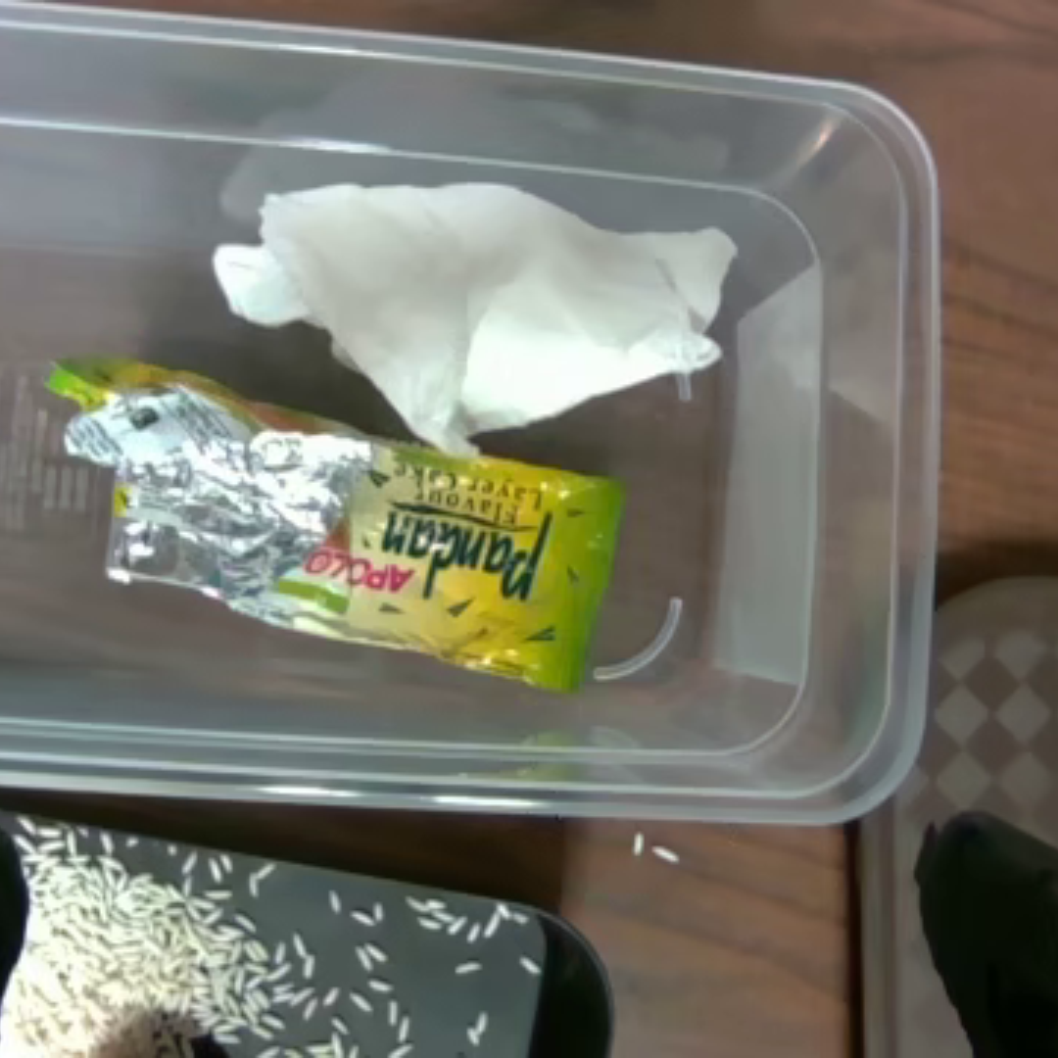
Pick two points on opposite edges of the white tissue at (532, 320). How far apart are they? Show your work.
Real size ≈ 10.5 cm
Opposite edges: (248, 320), (712, 320)
Size in pixels = 712 - 248 = 464 px
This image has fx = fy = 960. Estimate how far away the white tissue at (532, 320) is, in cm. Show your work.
Depth = focal length · real size / size in pixels = 960 · 10.5 / 464 = 21.7 cm
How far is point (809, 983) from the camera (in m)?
0.255
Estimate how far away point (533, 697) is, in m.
0.258
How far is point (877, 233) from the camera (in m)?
0.173
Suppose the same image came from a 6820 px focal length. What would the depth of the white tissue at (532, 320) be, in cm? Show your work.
Depth = focal length · real size / size in pixels = 6820 · 10.5 / 464 = 154.3 cm
